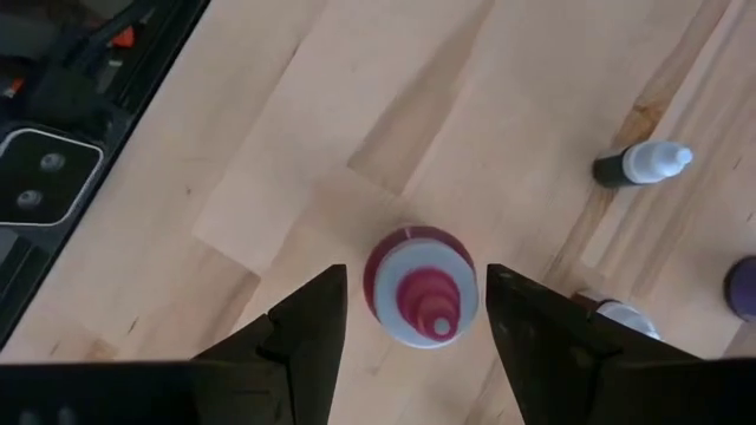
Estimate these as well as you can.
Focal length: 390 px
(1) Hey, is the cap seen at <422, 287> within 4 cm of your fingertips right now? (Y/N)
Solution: Y
